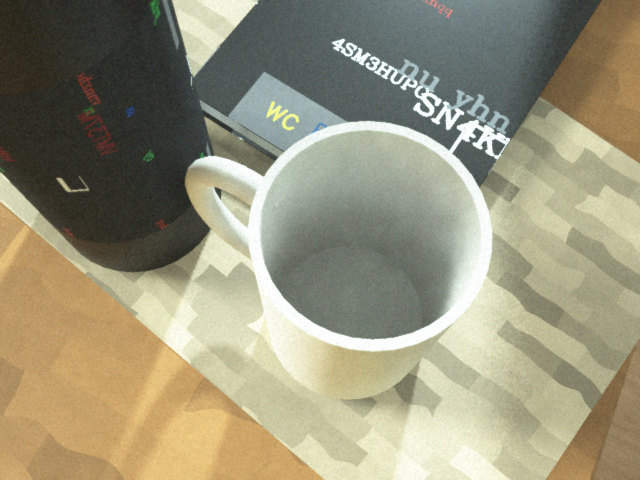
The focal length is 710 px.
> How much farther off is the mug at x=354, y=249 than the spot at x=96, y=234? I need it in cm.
4.8 centimetres
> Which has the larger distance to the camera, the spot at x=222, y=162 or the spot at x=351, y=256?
the spot at x=351, y=256
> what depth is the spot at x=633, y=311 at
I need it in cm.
31.2 centimetres
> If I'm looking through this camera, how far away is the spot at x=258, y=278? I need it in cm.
19.8 centimetres
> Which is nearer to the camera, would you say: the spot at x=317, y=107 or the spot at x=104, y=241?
the spot at x=104, y=241
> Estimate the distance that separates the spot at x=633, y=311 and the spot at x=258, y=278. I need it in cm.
19.4 centimetres
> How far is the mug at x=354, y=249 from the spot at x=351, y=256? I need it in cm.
0.4 centimetres
